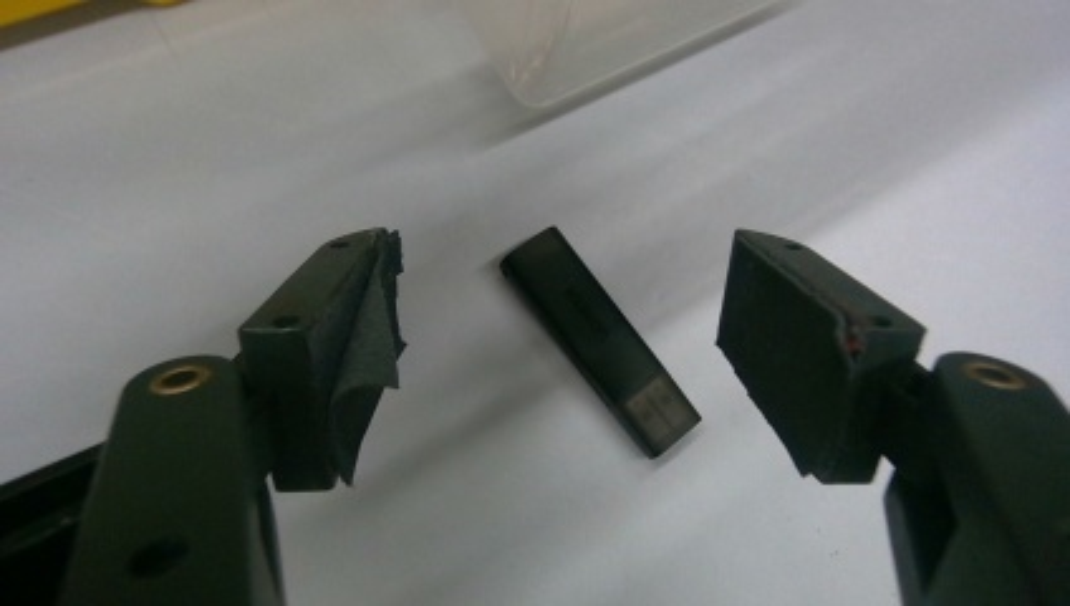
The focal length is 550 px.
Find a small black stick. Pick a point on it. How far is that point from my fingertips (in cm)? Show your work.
Where the fingertips would meet: pixel (559, 279), depth ≈ 10.8 cm
Small black stick: pixel (601, 339), depth ≈ 13.3 cm
Ahead = object depth - fingertip depth = 13.3 - 10.8 = 2.5 cm
Right of the fingertips ≈ 1.1 cm
Down from the fingertips ≈ 1.3 cm
Straight-line distance = √(ahead² + right² + down²) = √(2.5² + 1.1² + 1.3²) = 3.0 cm
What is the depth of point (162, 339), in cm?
12.9
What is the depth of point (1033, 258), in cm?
16.5
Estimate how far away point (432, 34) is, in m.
0.164
